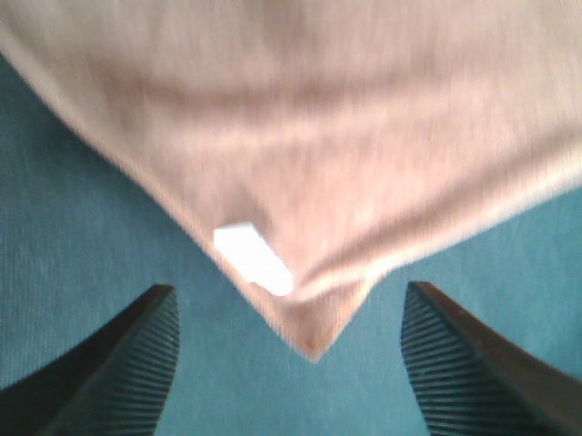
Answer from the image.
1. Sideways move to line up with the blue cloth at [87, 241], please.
left by 8.3 centimetres
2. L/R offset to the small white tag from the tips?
left by 2.1 centimetres
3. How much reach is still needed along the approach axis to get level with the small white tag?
8.0 centimetres
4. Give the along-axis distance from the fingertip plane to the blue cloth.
7.0 centimetres
